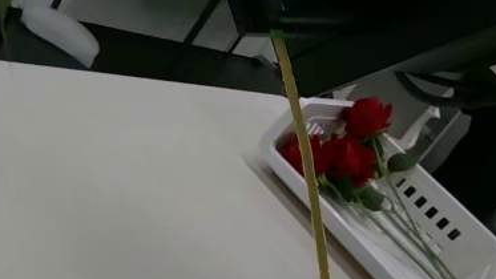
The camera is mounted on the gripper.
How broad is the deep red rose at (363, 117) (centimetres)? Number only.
8
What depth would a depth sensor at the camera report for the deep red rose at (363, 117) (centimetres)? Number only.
86
